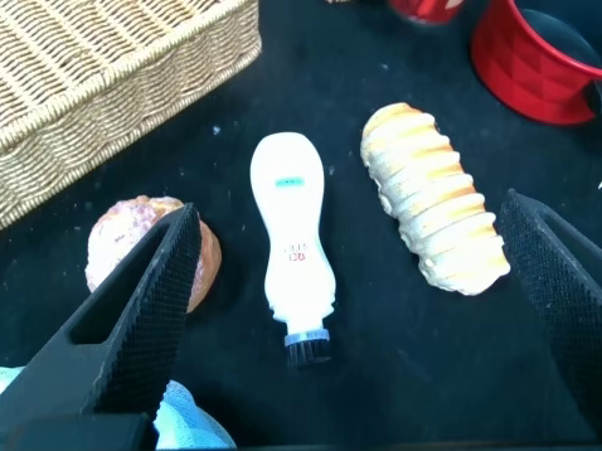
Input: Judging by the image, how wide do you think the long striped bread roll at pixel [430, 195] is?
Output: 6 cm
